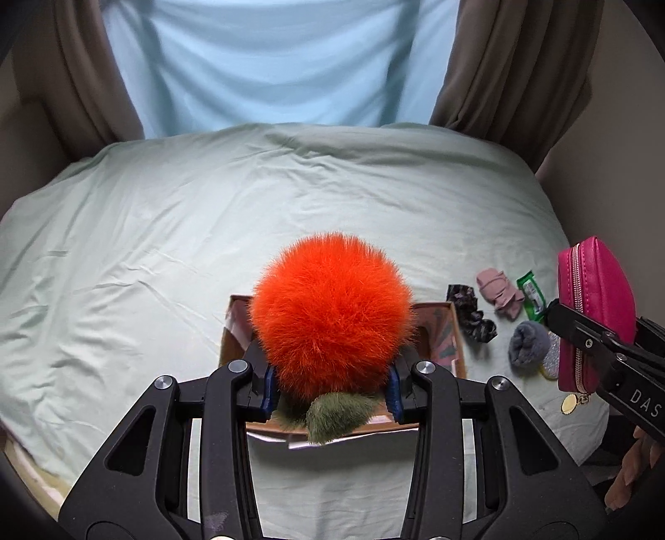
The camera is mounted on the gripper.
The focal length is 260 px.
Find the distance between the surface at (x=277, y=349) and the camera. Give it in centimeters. Maybe 7.9 cm.
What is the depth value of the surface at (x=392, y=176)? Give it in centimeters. Looks like 58.7 cm.
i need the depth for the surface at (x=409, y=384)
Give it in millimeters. The camera is 72 mm from the surface at (x=409, y=384).
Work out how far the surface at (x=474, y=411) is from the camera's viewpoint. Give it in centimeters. Somewhere near 6.2 cm.
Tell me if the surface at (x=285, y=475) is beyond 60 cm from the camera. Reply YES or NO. NO.
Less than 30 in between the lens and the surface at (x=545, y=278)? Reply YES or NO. YES.
